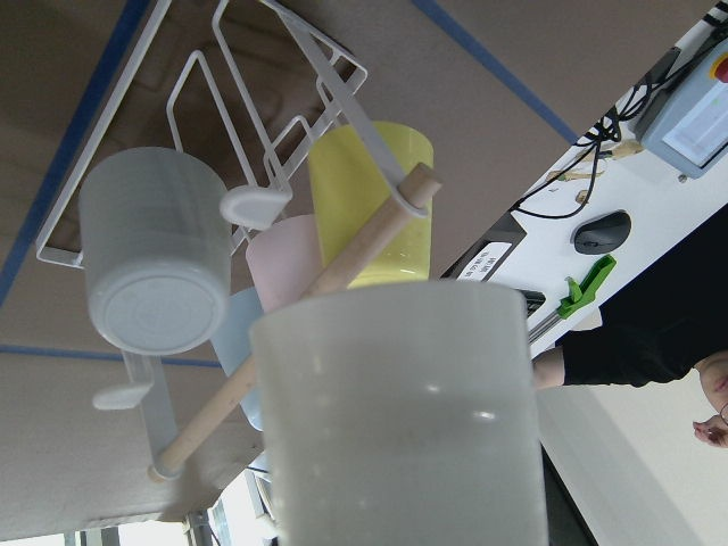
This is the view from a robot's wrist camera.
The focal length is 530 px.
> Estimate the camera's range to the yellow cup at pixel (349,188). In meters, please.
0.275 meters
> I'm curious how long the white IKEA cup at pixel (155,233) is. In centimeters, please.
10.0 centimeters
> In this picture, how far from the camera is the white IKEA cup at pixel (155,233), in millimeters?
220 millimeters
